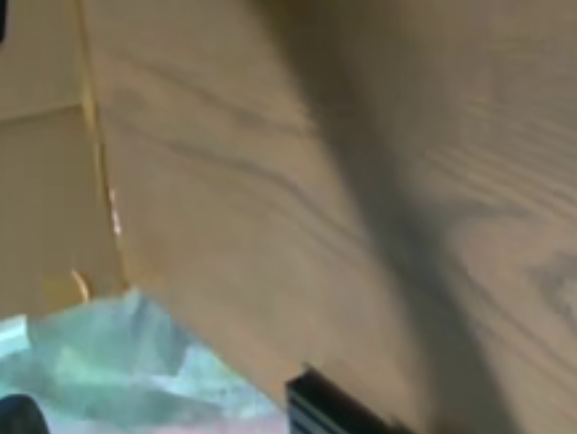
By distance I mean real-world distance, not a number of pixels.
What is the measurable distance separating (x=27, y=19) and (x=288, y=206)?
370 millimetres

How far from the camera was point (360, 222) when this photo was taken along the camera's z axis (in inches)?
21.76

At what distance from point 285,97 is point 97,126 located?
0.38 meters

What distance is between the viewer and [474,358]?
49.1 cm

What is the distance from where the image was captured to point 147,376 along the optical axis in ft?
3.45

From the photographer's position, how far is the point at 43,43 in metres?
0.86

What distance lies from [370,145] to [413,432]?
0.635ft

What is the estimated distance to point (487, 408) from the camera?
492 mm

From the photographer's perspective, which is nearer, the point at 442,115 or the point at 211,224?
the point at 442,115

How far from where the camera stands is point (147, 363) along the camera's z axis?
3.433 feet

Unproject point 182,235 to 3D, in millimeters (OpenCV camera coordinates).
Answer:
(-90, 15, 808)

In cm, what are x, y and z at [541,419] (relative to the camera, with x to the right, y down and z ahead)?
(13.6, 10.9, 45.5)

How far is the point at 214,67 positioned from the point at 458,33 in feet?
0.91

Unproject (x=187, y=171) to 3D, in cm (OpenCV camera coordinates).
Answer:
(-8.1, -3.9, 76.2)

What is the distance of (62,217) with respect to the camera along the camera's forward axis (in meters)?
0.93

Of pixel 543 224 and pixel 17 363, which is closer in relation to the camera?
pixel 543 224

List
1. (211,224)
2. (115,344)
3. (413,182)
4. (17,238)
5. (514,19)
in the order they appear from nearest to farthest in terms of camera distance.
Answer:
(514,19) → (413,182) → (211,224) → (17,238) → (115,344)

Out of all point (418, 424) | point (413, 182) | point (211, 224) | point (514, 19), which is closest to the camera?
point (514, 19)

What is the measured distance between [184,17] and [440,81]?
0.966 ft

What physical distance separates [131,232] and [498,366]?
530mm

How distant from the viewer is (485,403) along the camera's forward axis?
49.4 cm

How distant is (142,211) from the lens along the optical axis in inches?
34.51

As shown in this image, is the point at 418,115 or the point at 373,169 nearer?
the point at 418,115
